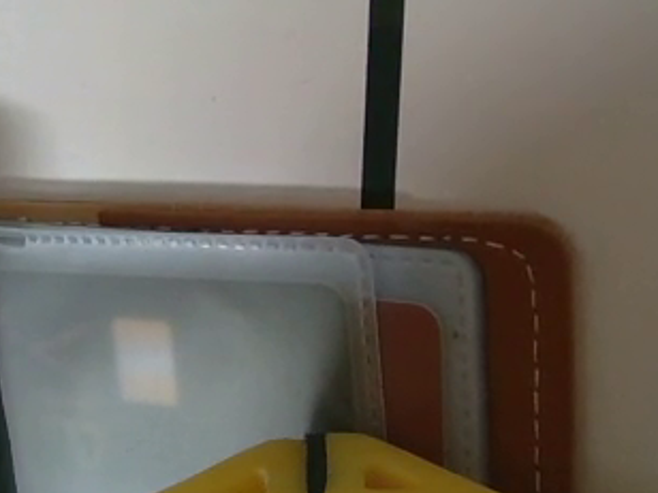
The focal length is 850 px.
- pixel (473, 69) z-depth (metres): 0.087
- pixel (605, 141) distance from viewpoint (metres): 0.084
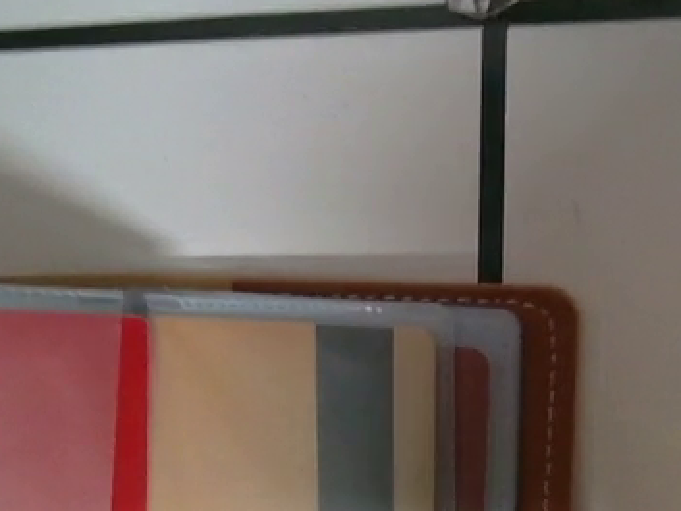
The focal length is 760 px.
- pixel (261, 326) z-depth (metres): 0.126
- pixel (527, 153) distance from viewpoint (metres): 0.117
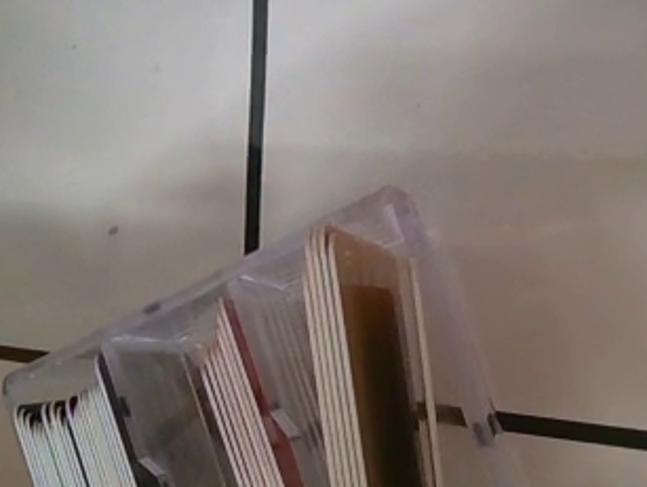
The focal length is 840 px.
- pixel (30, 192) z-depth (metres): 0.228
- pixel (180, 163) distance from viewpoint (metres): 0.205
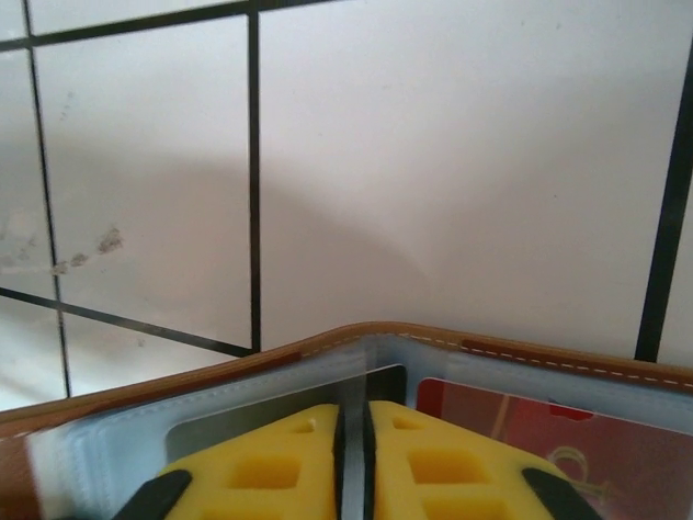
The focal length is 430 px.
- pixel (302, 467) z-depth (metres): 0.065
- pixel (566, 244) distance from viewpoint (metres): 0.093
